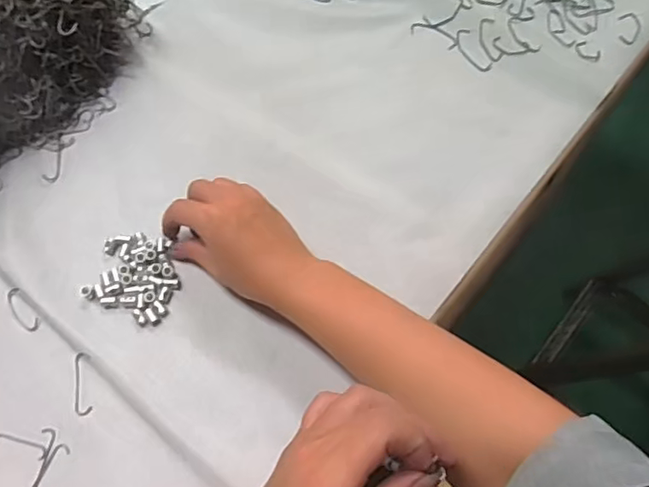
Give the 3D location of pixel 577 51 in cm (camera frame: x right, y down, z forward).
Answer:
(24.2, -18.3, 51.9)

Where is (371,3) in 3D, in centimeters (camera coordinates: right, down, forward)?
(4.6, -23.4, 53.0)

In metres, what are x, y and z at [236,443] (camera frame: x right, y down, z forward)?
(-0.065, 0.147, 0.398)

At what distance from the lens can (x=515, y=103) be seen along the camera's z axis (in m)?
0.50

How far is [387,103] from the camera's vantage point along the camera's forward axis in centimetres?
50.3

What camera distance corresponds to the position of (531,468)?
28.4 cm

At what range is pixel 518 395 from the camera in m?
0.32

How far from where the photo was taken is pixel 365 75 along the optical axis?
0.51 meters

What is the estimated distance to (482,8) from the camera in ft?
1.72

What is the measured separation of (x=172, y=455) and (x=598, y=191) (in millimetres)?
1396

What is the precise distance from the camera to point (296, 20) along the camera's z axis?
1.730 feet

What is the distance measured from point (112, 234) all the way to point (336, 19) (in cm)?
29.3

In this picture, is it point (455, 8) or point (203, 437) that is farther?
point (455, 8)

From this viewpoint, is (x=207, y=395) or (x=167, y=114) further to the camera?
(x=167, y=114)

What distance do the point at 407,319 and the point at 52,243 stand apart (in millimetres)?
289

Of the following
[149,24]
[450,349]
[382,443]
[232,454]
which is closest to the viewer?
[382,443]

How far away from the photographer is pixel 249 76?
505mm

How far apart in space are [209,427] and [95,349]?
106mm

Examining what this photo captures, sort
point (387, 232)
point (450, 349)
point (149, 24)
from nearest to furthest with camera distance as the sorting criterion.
point (450, 349) < point (387, 232) < point (149, 24)

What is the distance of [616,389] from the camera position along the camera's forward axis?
1.23 m

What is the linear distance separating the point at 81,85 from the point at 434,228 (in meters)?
0.33

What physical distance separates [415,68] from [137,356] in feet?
1.16

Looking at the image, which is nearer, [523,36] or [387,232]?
[387,232]
